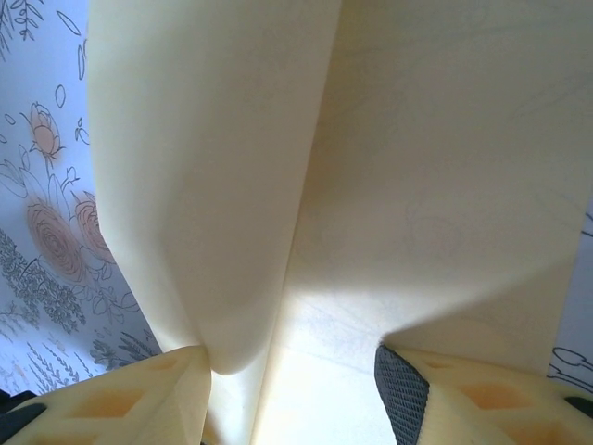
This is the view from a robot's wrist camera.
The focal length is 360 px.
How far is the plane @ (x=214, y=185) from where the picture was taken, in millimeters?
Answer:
85 mm, roughly.
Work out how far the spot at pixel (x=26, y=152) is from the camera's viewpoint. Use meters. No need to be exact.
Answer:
It's about 0.14 m away.
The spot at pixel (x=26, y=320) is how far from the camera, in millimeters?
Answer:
Close to 227 mm.
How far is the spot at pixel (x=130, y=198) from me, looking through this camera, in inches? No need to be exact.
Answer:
It's roughly 4 in from the lens.
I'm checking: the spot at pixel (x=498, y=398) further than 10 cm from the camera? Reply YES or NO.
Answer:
NO
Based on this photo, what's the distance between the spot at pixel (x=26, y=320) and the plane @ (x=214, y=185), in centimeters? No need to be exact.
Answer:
Around 22 cm.
